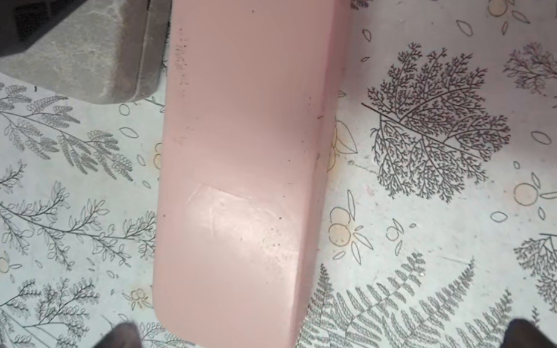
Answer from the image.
1. How far does the spot at (286, 62) lie from the point of view of this shot? Roughly is fine.
Estimated at 155 mm.
2. What is the depth value of the spot at (42, 149)? Roughly is fine.
Close to 238 mm.
3. Compare the spot at (375, 336) with the spot at (312, 145): which one is closer to the camera?
Going with the spot at (312, 145).
4. distance from camera to the spot at (63, 223)? Roughly is fine.
Roughly 243 mm from the viewpoint.
5. What is the depth value of the spot at (239, 268)? Roughly is fine.
Maybe 181 mm.
6. Give me the depth of the spot at (134, 198). Roughly is fine.
Somewhere near 226 mm.
